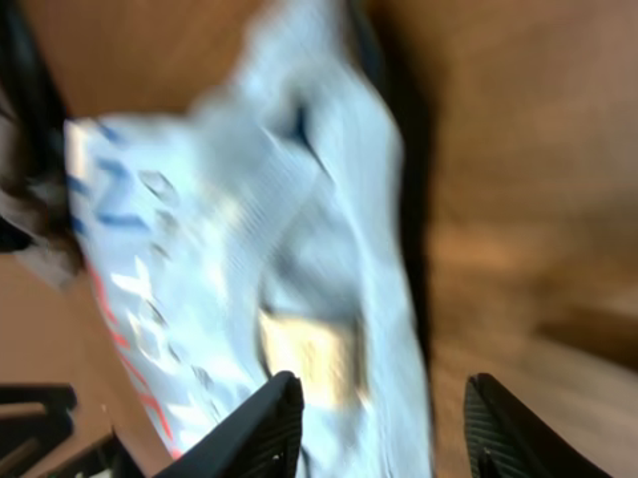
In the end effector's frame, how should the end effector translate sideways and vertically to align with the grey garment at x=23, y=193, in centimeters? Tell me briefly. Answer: Go 32.1cm to the left and 5.1cm down.
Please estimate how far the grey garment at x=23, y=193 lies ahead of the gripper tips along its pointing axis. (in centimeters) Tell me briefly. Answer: It's 28.7cm.
